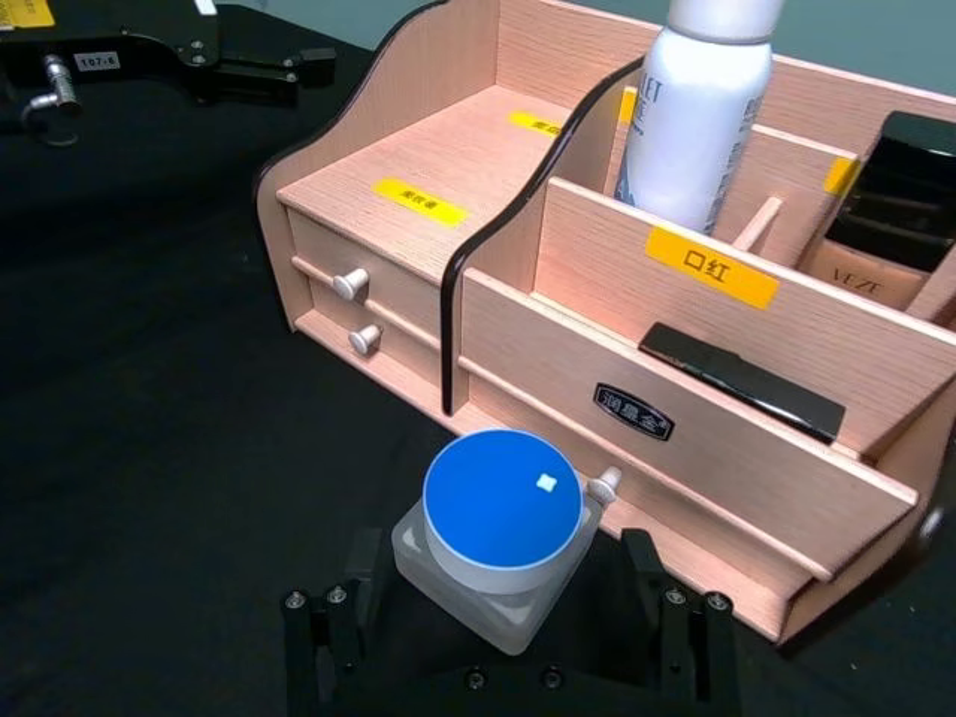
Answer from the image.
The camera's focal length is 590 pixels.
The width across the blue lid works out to 53 millimetres.
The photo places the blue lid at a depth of 195 millimetres.
